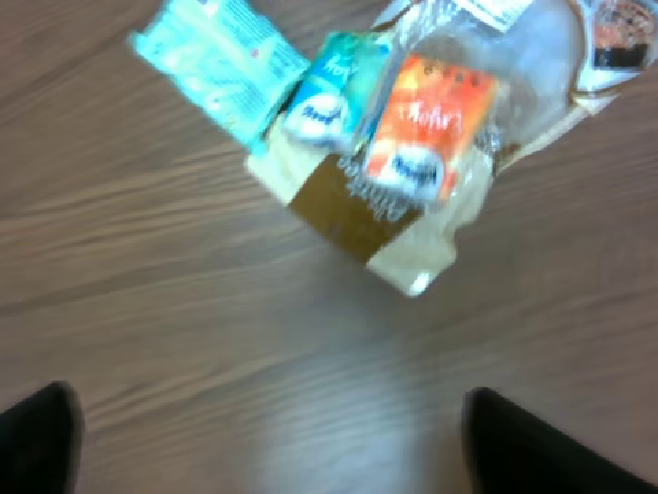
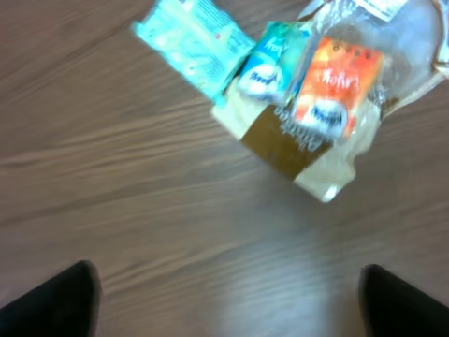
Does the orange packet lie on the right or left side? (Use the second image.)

right

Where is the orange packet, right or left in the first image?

right

